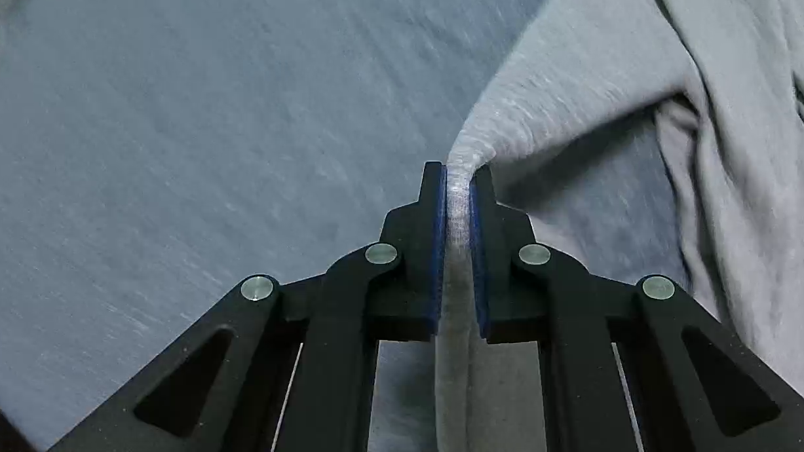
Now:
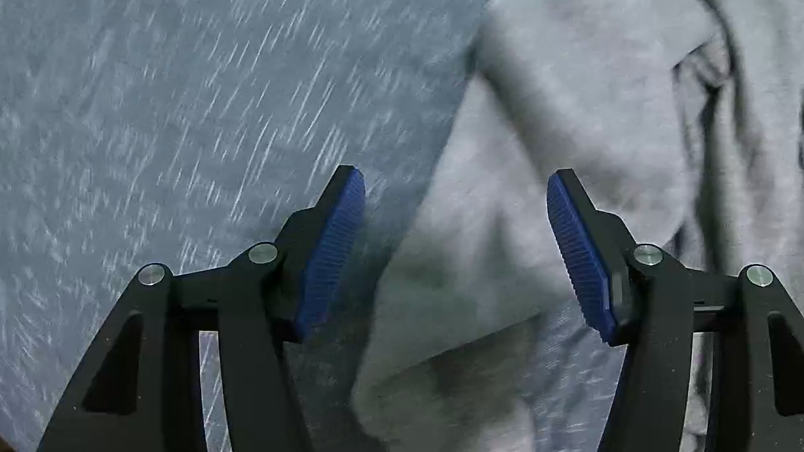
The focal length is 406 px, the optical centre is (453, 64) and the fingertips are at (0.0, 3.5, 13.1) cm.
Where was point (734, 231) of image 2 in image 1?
[730, 265]
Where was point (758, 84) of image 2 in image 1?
[736, 108]
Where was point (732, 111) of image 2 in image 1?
[714, 147]
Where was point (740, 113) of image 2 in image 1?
[723, 146]
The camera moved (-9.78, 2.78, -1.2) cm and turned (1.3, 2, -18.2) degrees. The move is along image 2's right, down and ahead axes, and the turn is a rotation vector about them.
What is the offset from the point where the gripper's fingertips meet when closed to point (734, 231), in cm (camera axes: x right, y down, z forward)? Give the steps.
In image 1: (730, 265)
Lens distortion: too large to triangulate
Depth by eye ≈ 19.4 cm
Right of the camera ≈ 17.8 cm
Down from the camera ≈ 10.5 cm
Offset = (right, down, depth) - fingertips = (17.8, 10.5, 19.4) - (0.0, 3.5, 13.1) = (17.8, 7.0, 6.3) cm
Would the fingertips close on that exact spot? no
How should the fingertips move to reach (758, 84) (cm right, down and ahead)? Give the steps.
In image 1: (736, 108)
Lens distortion: too large to triangulate
Depth by eye ≈ 22.9 cm
Right of the camera ≈ 21.8 cm
Down from the camera ≈ 1.4 cm
Offset = (right, down, depth) - fingertips = (21.8, 1.4, 22.9) - (0.0, 3.5, 13.1) = (21.8, -2.1, 9.8) cm
Would the fingertips close on that exact spot? no
